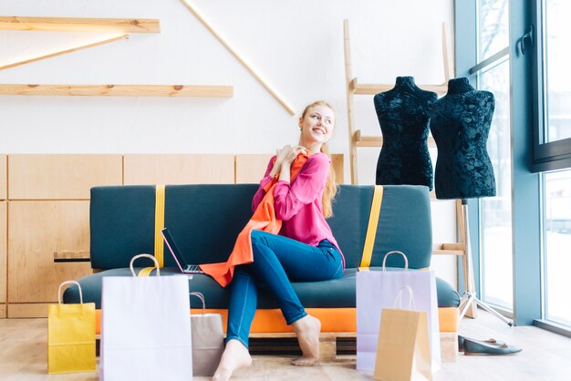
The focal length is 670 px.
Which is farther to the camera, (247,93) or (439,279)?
(247,93)

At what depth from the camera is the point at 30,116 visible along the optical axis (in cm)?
444

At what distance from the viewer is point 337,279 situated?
8.88ft

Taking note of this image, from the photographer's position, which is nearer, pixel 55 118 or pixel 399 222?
pixel 399 222

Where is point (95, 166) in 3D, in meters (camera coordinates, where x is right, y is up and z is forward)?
(-1.19, 0.15, 4.17)

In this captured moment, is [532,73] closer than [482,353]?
No

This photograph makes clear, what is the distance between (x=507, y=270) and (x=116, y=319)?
8.82ft

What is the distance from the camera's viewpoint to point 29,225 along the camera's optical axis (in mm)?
4105

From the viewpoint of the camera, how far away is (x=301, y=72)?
465cm

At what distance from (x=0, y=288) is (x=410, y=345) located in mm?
2881

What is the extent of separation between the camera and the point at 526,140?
3.58 m

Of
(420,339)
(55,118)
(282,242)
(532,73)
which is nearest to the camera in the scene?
(420,339)

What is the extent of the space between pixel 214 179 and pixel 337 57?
4.11 ft

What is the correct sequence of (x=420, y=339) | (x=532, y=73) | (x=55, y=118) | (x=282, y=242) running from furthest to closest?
(x=55, y=118) > (x=532, y=73) > (x=282, y=242) > (x=420, y=339)

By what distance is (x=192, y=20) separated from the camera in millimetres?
4586

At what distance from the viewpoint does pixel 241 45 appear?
15.1ft

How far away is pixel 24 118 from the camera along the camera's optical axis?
4438 mm

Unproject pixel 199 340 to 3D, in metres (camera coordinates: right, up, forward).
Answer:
(-0.30, -0.52, 2.31)

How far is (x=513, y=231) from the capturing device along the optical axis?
355cm

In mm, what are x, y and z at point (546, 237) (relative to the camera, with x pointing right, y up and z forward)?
(1407, -253, 3584)

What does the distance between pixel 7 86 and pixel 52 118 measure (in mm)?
340

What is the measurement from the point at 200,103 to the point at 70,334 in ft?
8.03

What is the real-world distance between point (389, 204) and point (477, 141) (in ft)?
1.81
